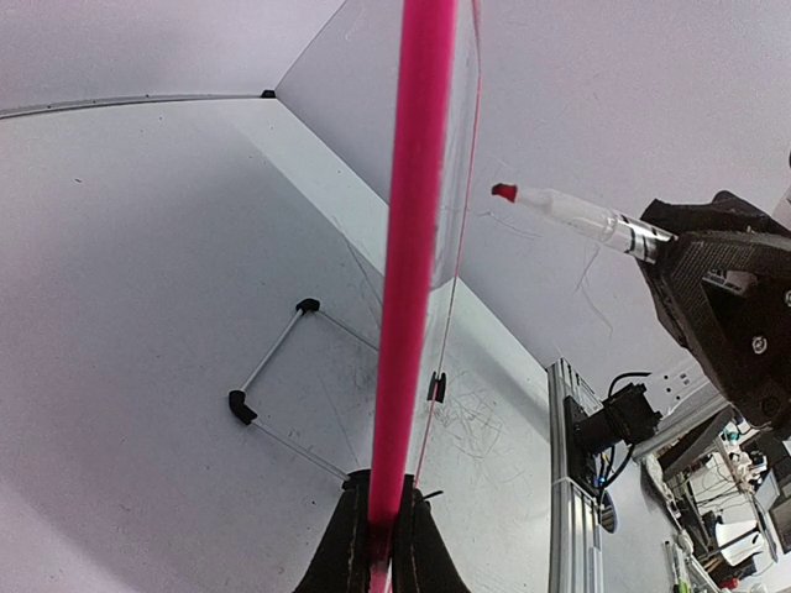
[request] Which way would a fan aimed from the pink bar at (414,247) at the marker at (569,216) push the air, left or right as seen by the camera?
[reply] right
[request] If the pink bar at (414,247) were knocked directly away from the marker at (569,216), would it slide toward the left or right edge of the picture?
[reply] left
